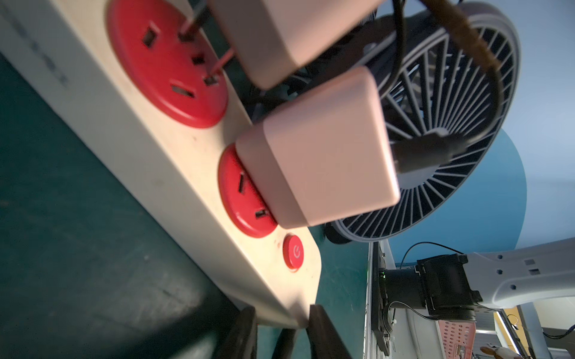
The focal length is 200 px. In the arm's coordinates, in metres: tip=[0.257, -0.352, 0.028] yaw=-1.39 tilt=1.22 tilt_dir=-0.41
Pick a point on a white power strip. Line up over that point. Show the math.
White power strip: pixel (160, 156)
Spot straight below the gripper: (285, 299)
Error right in the picture: about -0.068 m
Error up in the picture: about 0.037 m
Picture right, in the arm's axes = (cos(yaw), sin(yaw)) = (cos(-1.39), sin(-1.39)) = (0.180, -0.984)
Picture up, in the arm's axes = (-sin(yaw), cos(yaw)) = (0.984, 0.180)
Move = error right * picture right + error up * picture up = -0.068 * (0.180, -0.984) + 0.037 * (0.984, 0.180) = (0.024, 0.074) m
Target = tip + move = (0.257, -0.352) + (0.024, 0.074) = (0.281, -0.278) m
Distance to move = sqrt(0.024^2 + 0.074^2) = 0.078 m
Lined up before moving (within 0.02 m)? 0.078 >= 0.02, so no
